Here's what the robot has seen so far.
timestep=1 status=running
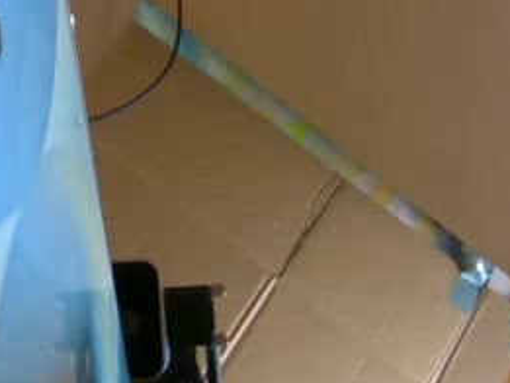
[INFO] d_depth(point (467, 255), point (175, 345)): 94.1cm.
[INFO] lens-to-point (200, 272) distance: 100.8cm.
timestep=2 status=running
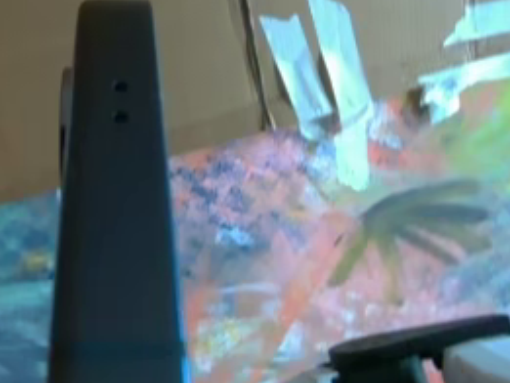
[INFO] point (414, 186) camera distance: 111.1cm.
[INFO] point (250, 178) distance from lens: 102.9cm.
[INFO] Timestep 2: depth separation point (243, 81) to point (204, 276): 17.2cm.
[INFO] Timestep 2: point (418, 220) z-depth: 115.0cm.
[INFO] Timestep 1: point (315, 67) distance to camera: 94.1cm.
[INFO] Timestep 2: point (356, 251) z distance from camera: 115.2cm.
